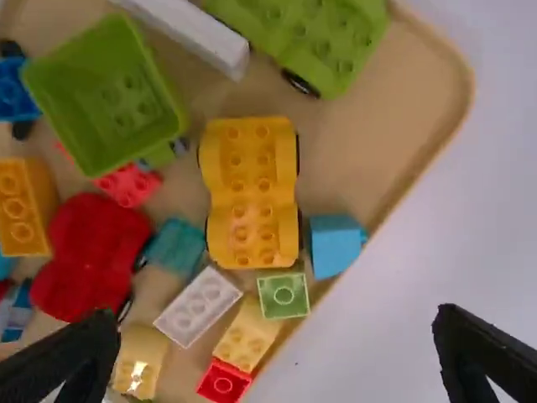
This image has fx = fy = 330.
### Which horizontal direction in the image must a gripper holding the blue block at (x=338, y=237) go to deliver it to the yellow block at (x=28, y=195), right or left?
left

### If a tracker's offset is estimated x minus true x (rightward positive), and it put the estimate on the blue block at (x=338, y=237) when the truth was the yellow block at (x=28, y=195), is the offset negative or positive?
positive

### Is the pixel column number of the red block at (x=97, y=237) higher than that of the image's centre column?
no

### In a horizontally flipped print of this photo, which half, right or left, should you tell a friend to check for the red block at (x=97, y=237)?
right

